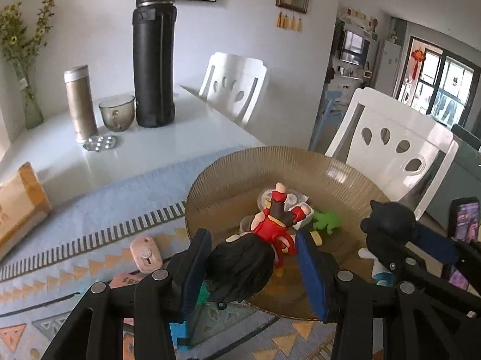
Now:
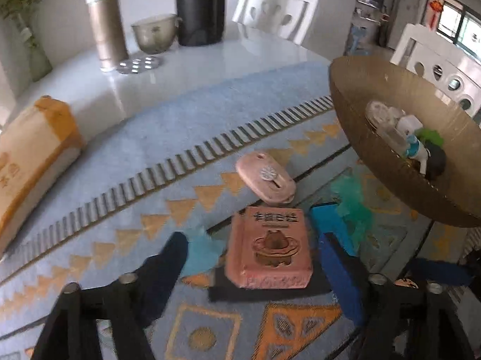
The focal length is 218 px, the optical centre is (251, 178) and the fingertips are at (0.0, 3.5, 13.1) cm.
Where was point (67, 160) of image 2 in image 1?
[39, 218]
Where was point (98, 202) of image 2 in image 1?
[53, 252]
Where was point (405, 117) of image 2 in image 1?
[296, 204]
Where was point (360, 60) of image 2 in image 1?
[253, 151]
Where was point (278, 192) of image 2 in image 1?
[148, 267]
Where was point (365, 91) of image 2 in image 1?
[262, 179]
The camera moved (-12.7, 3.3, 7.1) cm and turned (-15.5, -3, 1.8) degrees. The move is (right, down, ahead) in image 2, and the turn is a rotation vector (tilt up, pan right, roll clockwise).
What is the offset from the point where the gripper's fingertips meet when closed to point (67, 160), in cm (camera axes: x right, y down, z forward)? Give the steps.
Match in image 1: (39, 218)
Lens distortion: too large to triangulate
Depth by eye ≈ 17.1 cm
Right of the camera ≈ -19.9 cm
Down from the camera ≈ -1.9 cm
Offset = (right, down, depth) − fingertips = (-19.9, -1.9, 17.1) − (0.0, 3.5, 13.1) = (-19.9, -5.4, 4.0) cm
Would closing now pinch that exact spot? no
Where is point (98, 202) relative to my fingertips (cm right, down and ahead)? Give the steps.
Match in image 1: (53, 252)
Lens distortion: too large to triangulate
Depth by eye ≈ 16.2 cm
Right of the camera ≈ -14.0 cm
Down from the camera ≈ 2.3 cm
Offset = (right, down, depth) − fingertips = (-14.0, 2.3, 16.2) − (0.0, 3.5, 13.1) = (-14.0, -1.2, 3.1) cm
Would closing now pinch that exact spot? no
